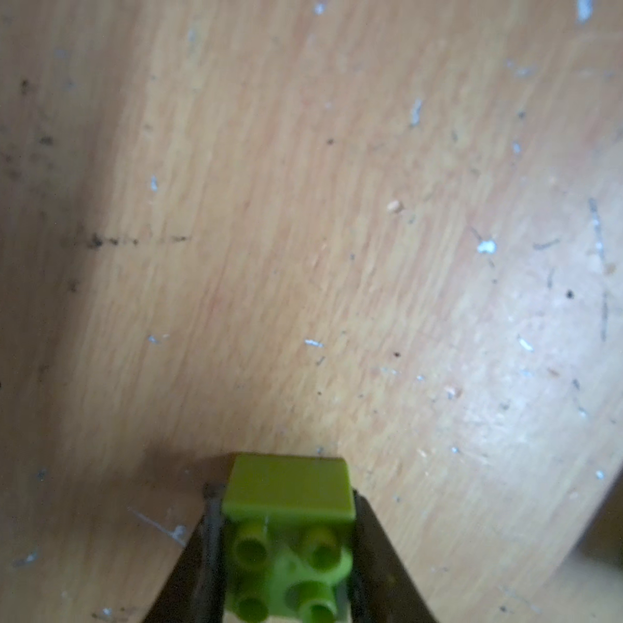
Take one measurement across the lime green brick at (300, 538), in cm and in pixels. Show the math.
Real size ≈ 2.9 cm
Endpoints: (224, 538), (350, 538)
Apparent size = 350 − 224 = 126 px
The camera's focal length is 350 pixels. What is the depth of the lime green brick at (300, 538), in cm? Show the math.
Distance from the camera = focal length × real size / apparent size = 350 × 2.9 / 126 = 8.1 cm
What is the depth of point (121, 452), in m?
0.10
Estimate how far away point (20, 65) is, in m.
0.08
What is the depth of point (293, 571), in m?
0.08
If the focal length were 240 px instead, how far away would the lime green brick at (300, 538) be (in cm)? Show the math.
Distance from the camera = focal length × real size / apparent size = 240 × 2.9 / 126 = 5.5 cm
